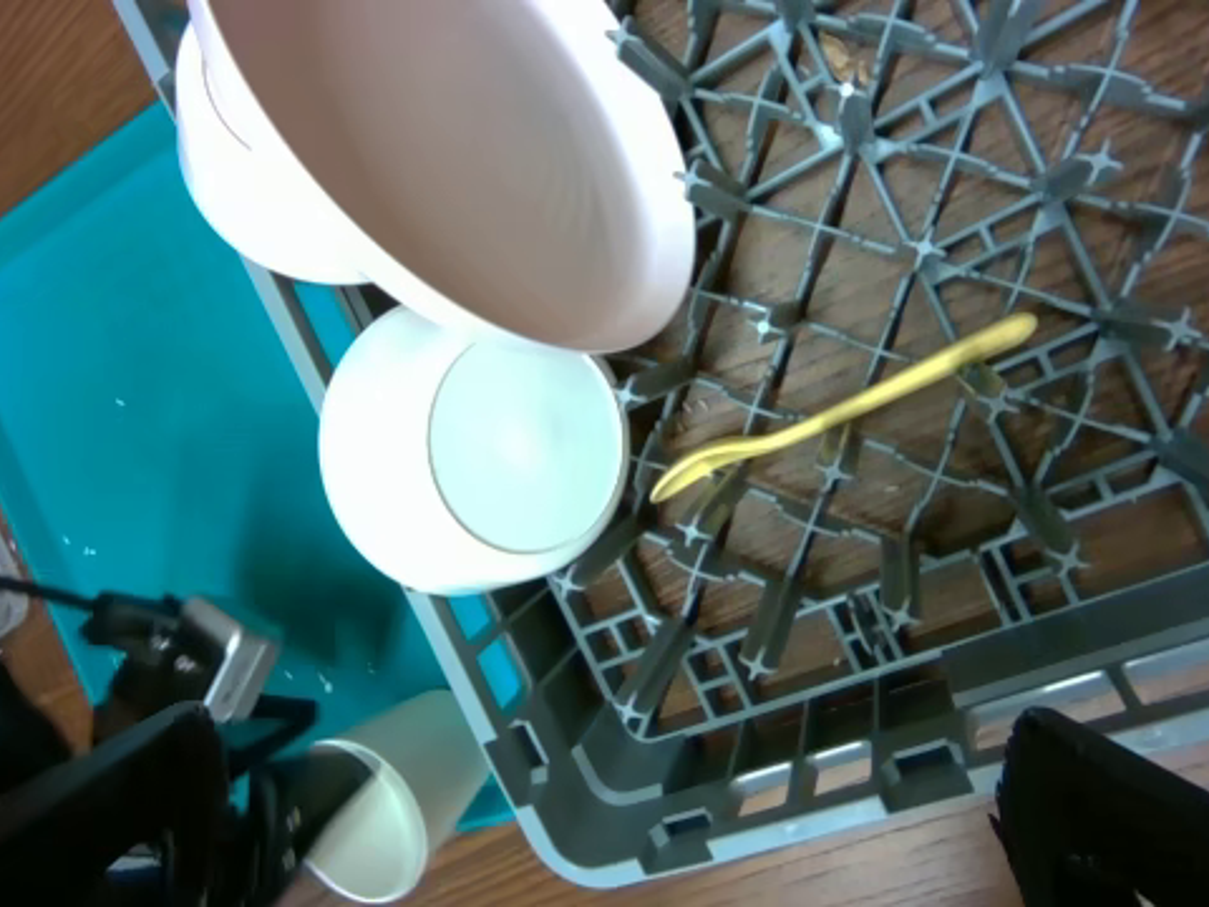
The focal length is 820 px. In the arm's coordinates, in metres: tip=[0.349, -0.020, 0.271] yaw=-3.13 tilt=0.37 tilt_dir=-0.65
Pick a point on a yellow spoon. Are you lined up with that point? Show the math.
Yellow spoon: at (1006, 336)
Going straight down, the gripper lands at: (794, 421)
Gap right in the picture: about 0.072 m
Gap up in the picture: about 0.036 m
Picture right, in the arm's axes = (cos(yaw), sin(yaw)) = (cos(-3.13), sin(-3.13)) = (-1.000, -0.012)
Picture up, in the arm's axes = (-sin(yaw), cos(yaw)) = (0.012, -1.000)
Move = gap right * picture right + gap up * picture up = 0.072 * (-1.000, -0.012) + 0.036 * (0.012, -1.000) = (-0.072, -0.037) m
Goal = tip + move = (0.349, -0.020) + (-0.072, -0.037) = (0.277, -0.057) m
Length of the move = sqrt((-0.072)^2 + (-0.037)^2) = 0.081 m
Lined up (within 0.02 m)? 0.081 >= 0.02, so no
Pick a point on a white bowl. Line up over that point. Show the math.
White bowl: at (474, 427)
Going straight down, the gripper lands at: (794, 421)
Gap right in the picture: about -0.100 m
Gap up in the picture: about 0.005 m
Picture right, in the arm's axes = (cos(yaw), sin(yaw)) = (cos(-3.13), sin(-3.13)) = (-1.000, -0.012)
Picture up, in the arm's axes = (-sin(yaw), cos(yaw)) = (0.012, -1.000)
Move = gap right * picture right + gap up * picture up = -0.100 * (-1.000, -0.012) + 0.005 * (0.012, -1.000) = (0.100, -0.004) m
Goal = tip + move = (0.349, -0.020) + (0.100, -0.004) = (0.449, -0.024) m
Length of the move = sqrt(0.100^2 + (-0.004)^2) = 0.100 m
Lined up to begin with (within 0.02 m)? 0.100 >= 0.02, so no
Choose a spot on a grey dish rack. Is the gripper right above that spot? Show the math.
Grey dish rack: at (681, 759)
Going straight down, the gripper lands at: (794, 421)
Gap right in the picture: about -0.042 m
Gap up in the picture: about -0.157 m
Picture right, in the arm's axes = (cos(yaw), sin(yaw)) = (cos(-3.13), sin(-3.13)) = (-1.000, -0.012)
Picture up, in the arm's axes = (-sin(yaw), cos(yaw)) = (0.012, -1.000)
Move = gap right * picture right + gap up * picture up = -0.042 * (-1.000, -0.012) + (-0.157) * (0.012, -1.000) = (0.040, 0.158) m
Goal = tip + move = (0.349, -0.020) + (0.040, 0.158) = (0.389, 0.138) m
Length of the move = sqrt(0.040^2 + 0.158^2) = 0.163 m
Lined up (within 0.02 m)? 0.163 >= 0.02, so no
